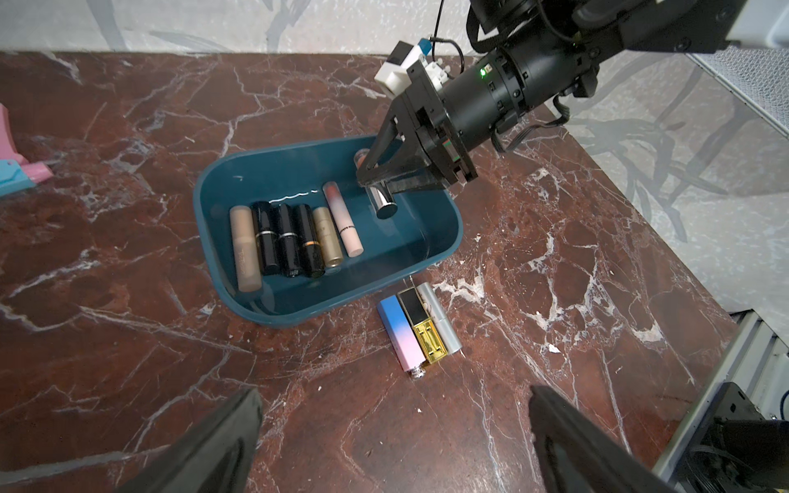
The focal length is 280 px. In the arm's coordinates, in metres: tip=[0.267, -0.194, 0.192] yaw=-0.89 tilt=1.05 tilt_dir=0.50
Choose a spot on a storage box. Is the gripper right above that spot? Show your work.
Storage box: pixel (418, 232)
Spot straight below the gripper: (329, 418)
Error right in the picture ≈ 0.091 m
Error up in the picture ≈ 0.199 m
Picture right, in the arm's axes = (cos(yaw), sin(yaw)) = (cos(-0.89), sin(-0.89)) = (0.629, -0.777)
Picture up, in the arm's axes = (-sin(yaw), cos(yaw)) = (0.777, 0.629)
Move = error right × picture right + error up × picture up = 0.091 × (0.629, -0.777) + 0.199 × (0.777, 0.629) = (0.212, 0.054) m
New position = tip + move = (0.267, -0.194) + (0.212, 0.054) = (0.479, -0.140) m
Length of the move = √(0.212² + 0.054²) = 0.219 m
Lined up (within 0.02 m)? 0.219 ≥ 0.02, so no
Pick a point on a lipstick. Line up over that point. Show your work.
Lipstick: pixel (384, 203)
Spot straight below the gripper: (329, 418)
Error right in the picture ≈ 0.025 m
Error up in the picture ≈ 0.170 m
Picture right, in the arm's axes = (cos(yaw), sin(yaw)) = (cos(-0.89), sin(-0.89)) = (0.629, -0.777)
Picture up, in the arm's axes = (-sin(yaw), cos(yaw)) = (0.777, 0.629)
Move = error right × picture right + error up × picture up = 0.025 × (0.629, -0.777) + 0.170 × (0.777, 0.629) = (0.148, 0.088) m
New position = tip + move = (0.267, -0.194) + (0.148, 0.088) = (0.415, -0.106) m
Length of the move = √(0.148² + 0.088²) = 0.172 m
Lined up already (within 0.02 m)? 0.172 ≥ 0.02, so no
